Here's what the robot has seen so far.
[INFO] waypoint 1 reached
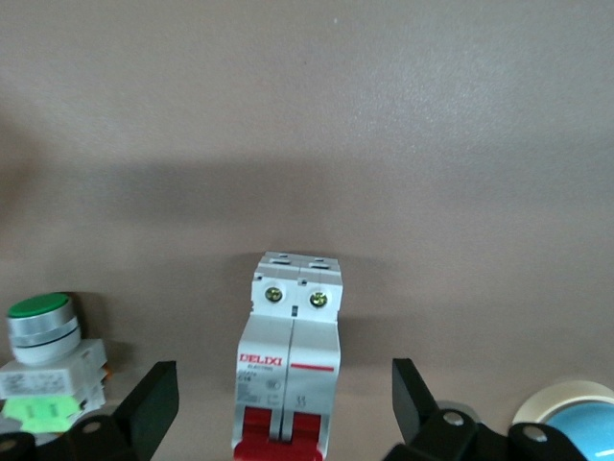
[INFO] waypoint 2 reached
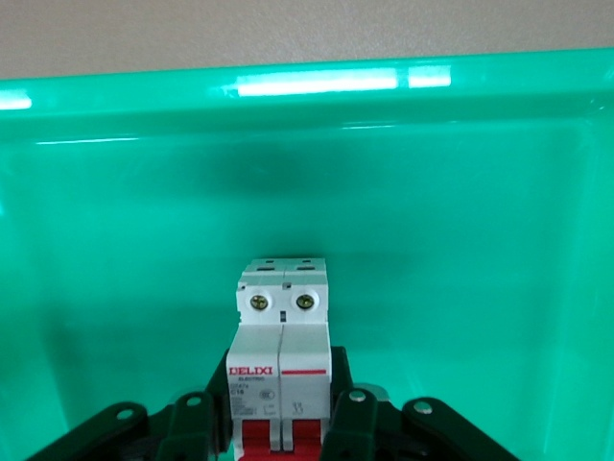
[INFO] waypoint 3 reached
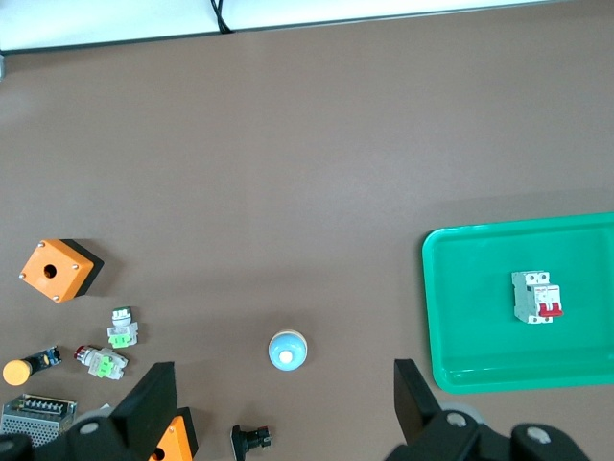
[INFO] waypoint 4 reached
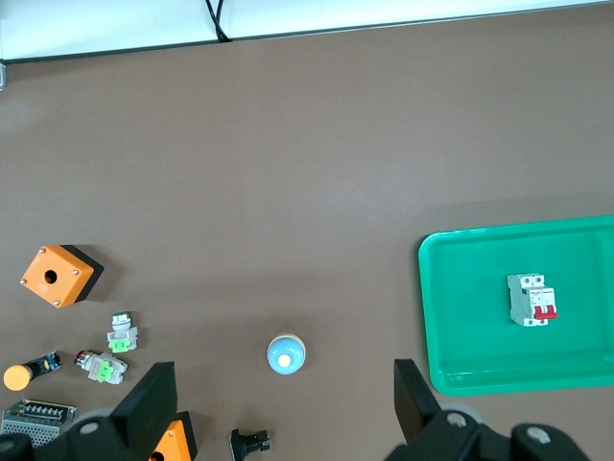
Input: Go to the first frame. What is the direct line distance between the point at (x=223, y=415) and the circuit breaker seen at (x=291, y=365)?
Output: 10.8 centimeters
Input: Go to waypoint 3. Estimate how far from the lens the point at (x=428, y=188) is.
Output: 60.6 centimeters
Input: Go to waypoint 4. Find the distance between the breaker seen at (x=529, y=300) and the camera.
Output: 54.4 centimeters
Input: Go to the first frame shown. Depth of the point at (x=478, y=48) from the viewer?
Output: 16.4 centimeters
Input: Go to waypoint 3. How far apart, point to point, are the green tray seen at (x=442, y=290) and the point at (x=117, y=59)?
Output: 67.0 centimeters
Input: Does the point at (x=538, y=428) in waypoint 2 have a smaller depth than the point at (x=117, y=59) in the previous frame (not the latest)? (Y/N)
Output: Y
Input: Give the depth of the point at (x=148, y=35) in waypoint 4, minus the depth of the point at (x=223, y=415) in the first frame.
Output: 42.4 centimeters
